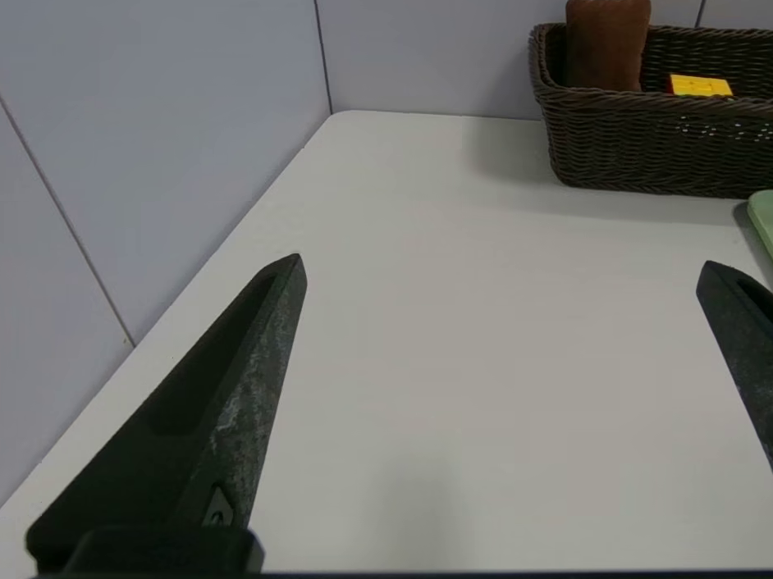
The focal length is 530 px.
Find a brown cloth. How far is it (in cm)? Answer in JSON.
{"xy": [606, 20], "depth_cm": 47.7}
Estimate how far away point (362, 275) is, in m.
0.389
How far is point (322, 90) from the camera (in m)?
0.616
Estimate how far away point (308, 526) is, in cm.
24.3
